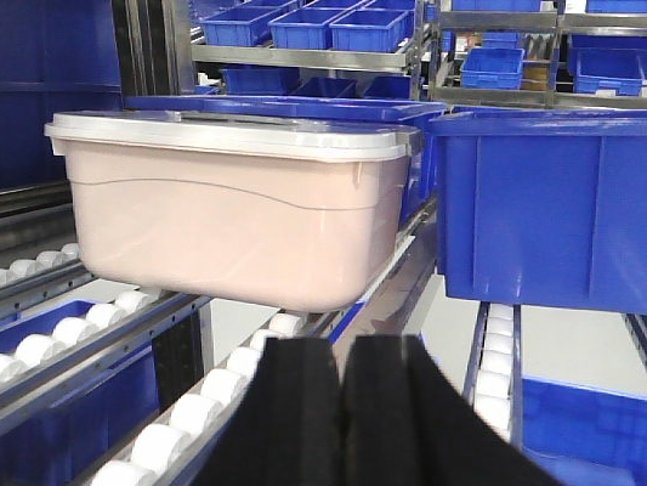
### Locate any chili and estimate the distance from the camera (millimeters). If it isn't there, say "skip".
skip

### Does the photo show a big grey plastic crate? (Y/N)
N

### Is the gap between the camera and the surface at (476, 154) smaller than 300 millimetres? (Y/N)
N

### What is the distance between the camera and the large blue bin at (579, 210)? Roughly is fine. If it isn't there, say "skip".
Depth: 506 millimetres.

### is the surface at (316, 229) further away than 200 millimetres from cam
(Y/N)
Y

